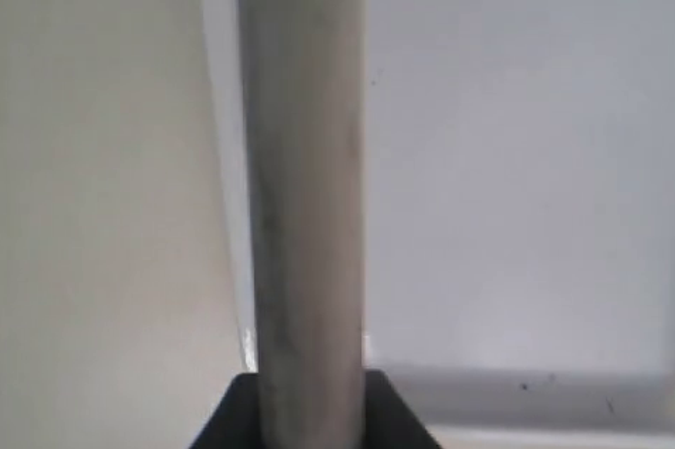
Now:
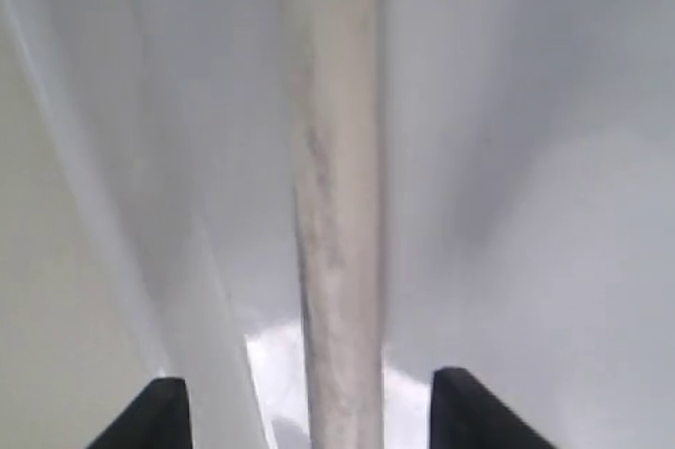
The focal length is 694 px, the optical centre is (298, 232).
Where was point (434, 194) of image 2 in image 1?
[452, 98]
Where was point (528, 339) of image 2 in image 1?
[502, 218]
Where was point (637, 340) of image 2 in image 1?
[576, 223]
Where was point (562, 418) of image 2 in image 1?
[517, 285]
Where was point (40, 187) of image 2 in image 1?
[163, 66]
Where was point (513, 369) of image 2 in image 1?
[488, 241]
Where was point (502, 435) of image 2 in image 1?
on the gripper
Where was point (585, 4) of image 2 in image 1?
out of view
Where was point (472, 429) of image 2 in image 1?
on the gripper
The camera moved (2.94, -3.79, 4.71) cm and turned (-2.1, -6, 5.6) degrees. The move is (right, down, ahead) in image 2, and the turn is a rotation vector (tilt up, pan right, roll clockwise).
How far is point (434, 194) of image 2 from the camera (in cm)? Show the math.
Same point in image 1: (452, 98)
Lens distortion: small
Corrected for the turn = (452, 98) rotated by (2.1, 6, -5.6) degrees = (516, 49)
Disparity in y = 49 − 194 = -145 px
Pixels from centre = 49 − 232 = -183 px
Depth = (focal length × move down − pixels from centre × move ahead) ÷ disparity = (694 × (-3.79) − (-183) × 4.71) ÷ (-145) = (-2630.26 − (-861.93)) ÷ (-145) = -1768.33 ÷ (-145) = 12.2 cm
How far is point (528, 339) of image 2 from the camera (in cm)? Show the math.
Same point in image 1: (502, 218)
Lens distortion: small
Corrected for the turn = (502, 218) rotated by (2.1, 6, -5.6) degrees = (580, 167)
Disparity in y = 167 − 339 = -172 px
Pixels from centre = 167 − 232 = -65 px
Depth = (focal length × move down − pixels from centre × move ahead) ÷ disparity = (694 × (-3.79) − (-65) × 4.71) ÷ (-172) = (-2630.26 − (-306.15)) ÷ (-172) = -2324.11 ÷ (-172) = 13.5 cm
